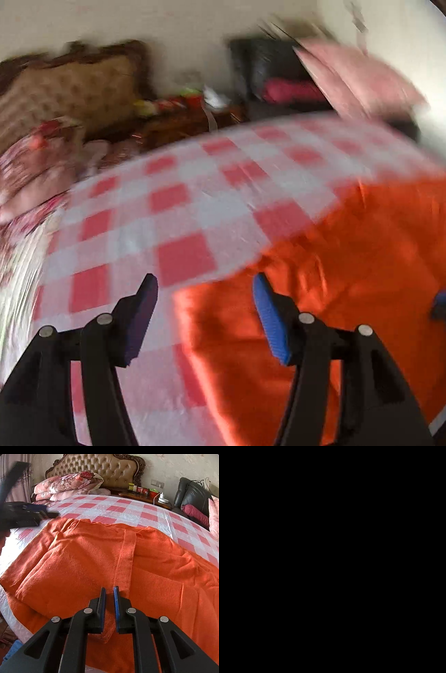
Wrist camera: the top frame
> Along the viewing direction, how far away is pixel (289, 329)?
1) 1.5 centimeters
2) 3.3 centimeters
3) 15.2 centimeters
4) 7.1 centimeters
4
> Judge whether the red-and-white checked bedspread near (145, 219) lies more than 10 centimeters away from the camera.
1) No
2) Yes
2
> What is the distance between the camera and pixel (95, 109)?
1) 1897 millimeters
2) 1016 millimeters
2
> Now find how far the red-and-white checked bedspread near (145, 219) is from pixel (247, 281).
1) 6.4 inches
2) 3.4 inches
1
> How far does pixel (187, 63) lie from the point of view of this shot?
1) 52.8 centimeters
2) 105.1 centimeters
2
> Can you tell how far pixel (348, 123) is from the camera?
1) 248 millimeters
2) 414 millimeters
2
